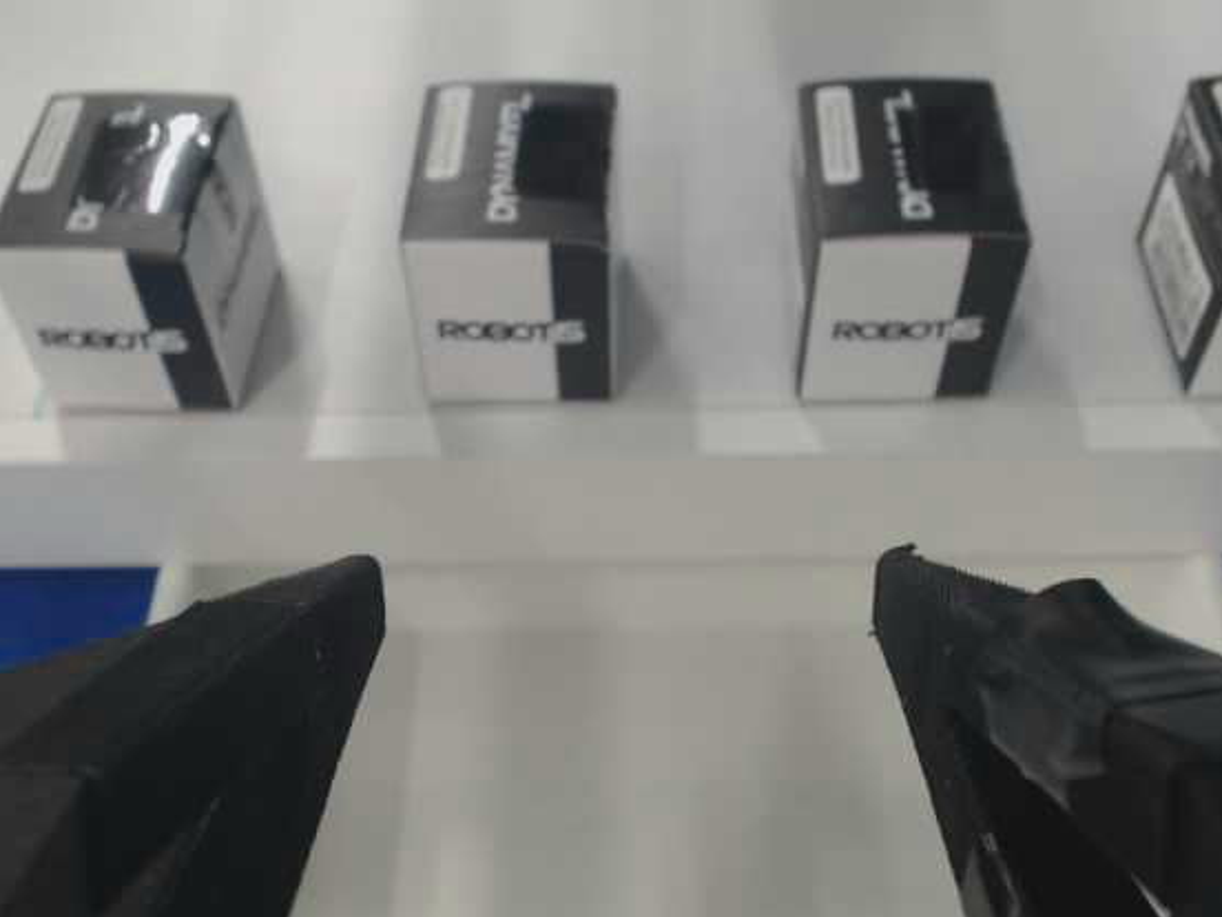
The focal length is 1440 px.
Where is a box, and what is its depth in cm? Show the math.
Position in the image: (129, 244)
Edges: (130, 94), (130, 408)
Apparent size = 408 - 94 = 314 px
Real size ≈ 7.7 cm
Depth = focal length × real size / apparent size = 1440 × 7.7 / 314 = 35.3 cm
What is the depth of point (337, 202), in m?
0.415
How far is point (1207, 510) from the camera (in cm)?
37.3
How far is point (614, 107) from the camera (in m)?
0.353
